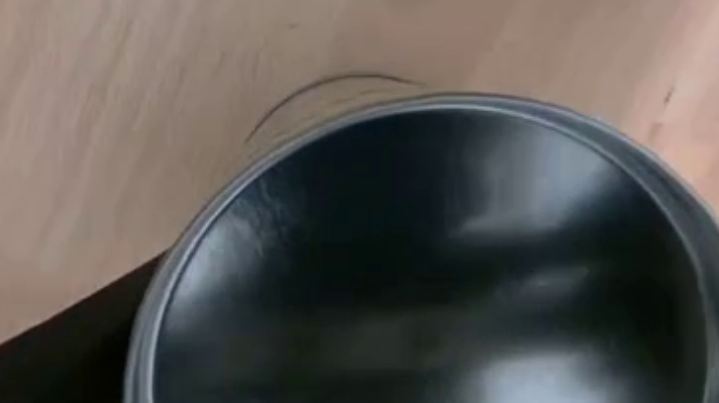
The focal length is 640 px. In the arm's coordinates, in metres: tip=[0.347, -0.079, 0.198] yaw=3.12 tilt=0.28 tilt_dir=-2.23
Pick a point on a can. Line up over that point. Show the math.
Can: pixel (439, 317)
Where the gripper would land: (406, 268)
Offset right in the image ~ -0.004 m
Offset up in the image ~ 0.004 m
Image right, in the arm's axes = (cos(yaw), sin(yaw)) = (cos(3.12), sin(3.12)) = (-1.000, 0.022)
Image up, in the arm's axes = (-sin(yaw), cos(yaw)) = (-0.022, -1.000)
Move = offset right * image right + offset up * image up = -0.004 * (-1.000, 0.022) + 0.004 * (-0.022, -1.000) = (0.004, -0.004) m
Goal = tip + move = (0.347, -0.079) + (0.004, -0.004) = (0.351, -0.083) m
Length of the move = sqrt(0.004**2 + (-0.004)**2) = 0.006 m
Lined up already (within 0.02 m)? 0.006 < 0.02, so yes
